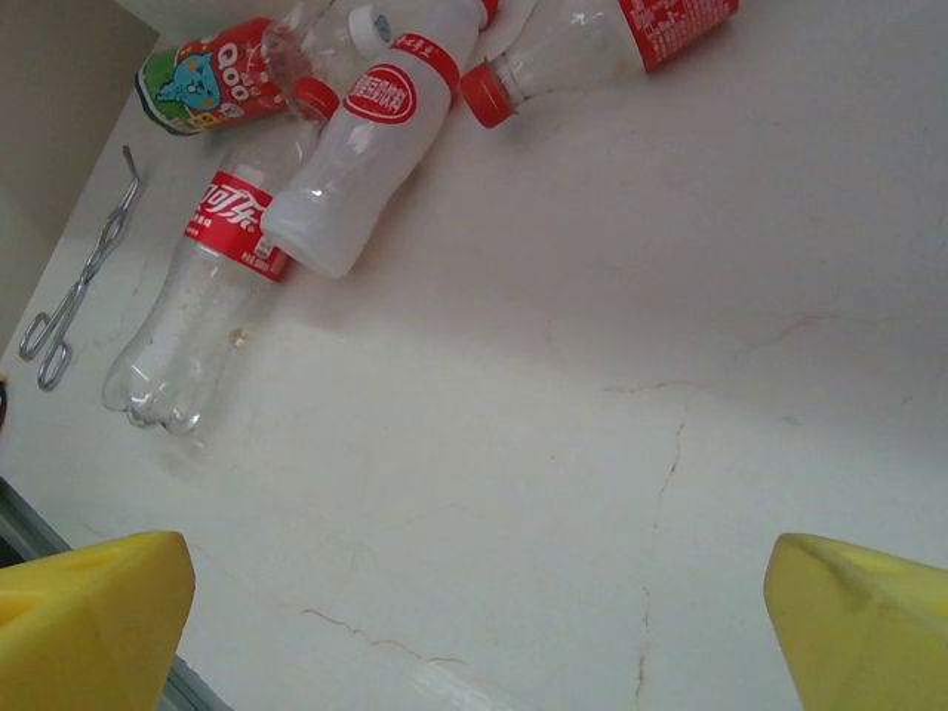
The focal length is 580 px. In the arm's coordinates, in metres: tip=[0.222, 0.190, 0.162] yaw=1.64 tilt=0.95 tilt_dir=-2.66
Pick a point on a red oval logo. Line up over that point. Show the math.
Red oval logo: pixel (382, 97)
Going straight down, the gripper lands at: (675, 574)
Error right in the picture ≈ -0.116 m
Error up in the picture ≈ 0.242 m
Picture right, in the arm's axes = (cos(yaw), sin(yaw)) = (cos(1.64), sin(1.64)) = (-0.069, 0.998)
Picture up, in the arm's axes = (-sin(yaw), cos(yaw)) = (-0.998, -0.069)
Move = error right × picture right + error up × picture up = -0.116 × (-0.069, 0.998) + 0.242 × (-0.998, -0.069) = (-0.234, -0.132) m
Target = tip + move = (0.222, 0.190) + (-0.234, -0.132) = (-0.012, 0.058) m
Distance to move = √((-0.234)² + (-0.132)²) = 0.269 m
Lined up to begin with (within 0.02 m)? 0.269 ≥ 0.02, so no
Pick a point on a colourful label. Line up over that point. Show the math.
Colourful label: pixel (225, 222)
Going straight down, the gripper lands at: (675, 574)
Error right in the picture ≈ -0.226 m
Error up in the picture ≈ 0.195 m
Picture right, in the arm's axes = (cos(yaw), sin(yaw)) = (cos(1.64), sin(1.64)) = (-0.069, 0.998)
Picture up, in the arm's axes = (-sin(yaw), cos(yaw)) = (-0.998, -0.069)
Move = error right × picture right + error up × picture up = -0.226 × (-0.069, 0.998) + 0.195 × (-0.998, -0.069) = (-0.179, -0.239) m
Target = tip + move = (0.222, 0.190) + (-0.179, -0.239) = (0.043, -0.049) m
Distance to move = √((-0.179)² + (-0.239)²) = 0.299 m
Lined up to begin with (within 0.02 m)? 0.299 ≥ 0.02, so no
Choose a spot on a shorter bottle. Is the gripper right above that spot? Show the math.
Shorter bottle: pixel (163, 378)
Going straight down, the gripper lands at: (675, 574)
Error right in the picture ≈ -0.280 m
Error up in the picture ≈ 0.111 m
Picture right, in the arm's axes = (cos(yaw), sin(yaw)) = (cos(1.64), sin(1.64)) = (-0.069, 0.998)
Picture up, in the arm's axes = (-sin(yaw), cos(yaw)) = (-0.998, -0.069)
Move = error right × picture right + error up × picture up = -0.280 × (-0.069, 0.998) + 0.111 × (-0.998, -0.069) = (-0.091, -0.287) m
Target = tip + move = (0.222, 0.190) + (-0.091, -0.287) = (0.131, -0.097) m
Distance to move = √((-0.091)² + (-0.287)²) = 0.301 m
Lined up (within 0.02 m)? 0.301 ≥ 0.02, so no
